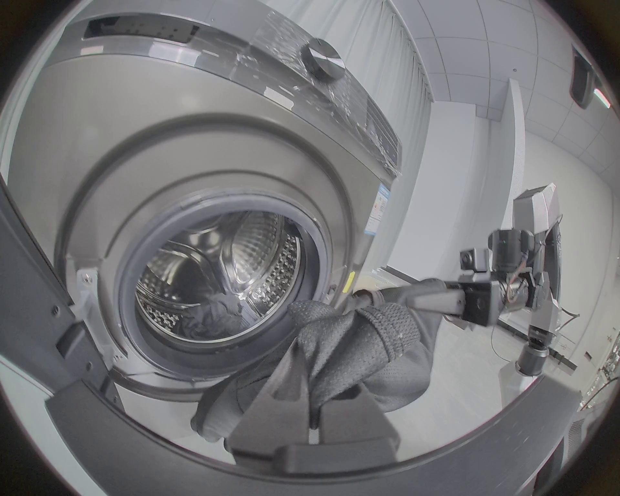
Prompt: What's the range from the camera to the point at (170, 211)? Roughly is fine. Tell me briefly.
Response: Estimated at 12 cm.

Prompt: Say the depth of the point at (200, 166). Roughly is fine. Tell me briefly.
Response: I'd say 13 cm.

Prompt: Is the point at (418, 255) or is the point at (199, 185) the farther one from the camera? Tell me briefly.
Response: I'd go with the point at (418, 255).

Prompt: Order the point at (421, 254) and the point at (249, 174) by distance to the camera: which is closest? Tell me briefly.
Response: The point at (249, 174) is closer.

